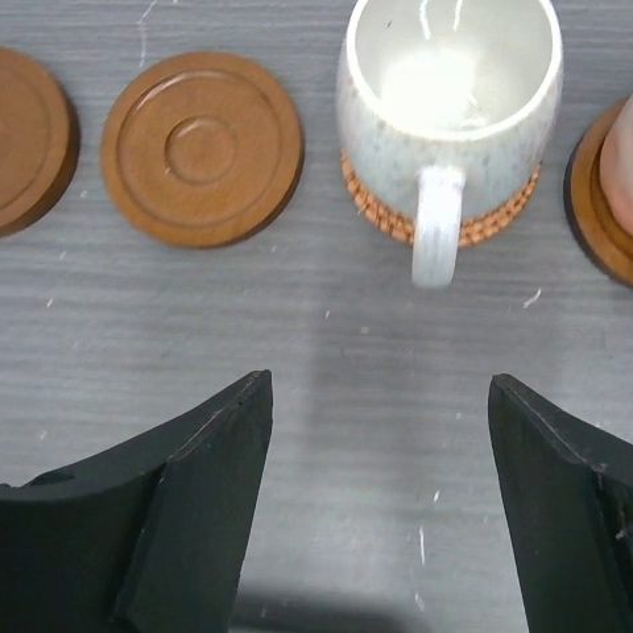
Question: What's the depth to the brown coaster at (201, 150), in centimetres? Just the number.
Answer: 27.8

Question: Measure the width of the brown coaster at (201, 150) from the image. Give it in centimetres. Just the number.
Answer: 10.7

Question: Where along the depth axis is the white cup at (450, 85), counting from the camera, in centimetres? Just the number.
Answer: 22.9

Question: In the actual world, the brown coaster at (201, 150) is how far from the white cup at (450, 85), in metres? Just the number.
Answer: 0.138

